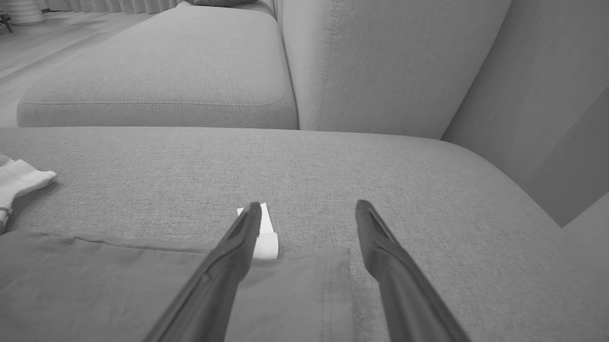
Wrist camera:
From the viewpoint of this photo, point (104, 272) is 14.4 cm away.
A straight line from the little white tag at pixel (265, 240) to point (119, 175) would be 16.2 cm long.
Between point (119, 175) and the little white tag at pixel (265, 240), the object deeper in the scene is point (119, 175).
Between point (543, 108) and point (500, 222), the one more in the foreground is point (500, 222).
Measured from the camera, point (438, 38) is 35.2 cm away.
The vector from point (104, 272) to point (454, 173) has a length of 35.9 cm.
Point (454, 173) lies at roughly 29.7 cm from the camera.
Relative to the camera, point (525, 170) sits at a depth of 35.9 cm.
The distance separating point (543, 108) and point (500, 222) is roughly 23.2 cm.
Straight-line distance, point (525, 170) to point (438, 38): 24.9 cm.
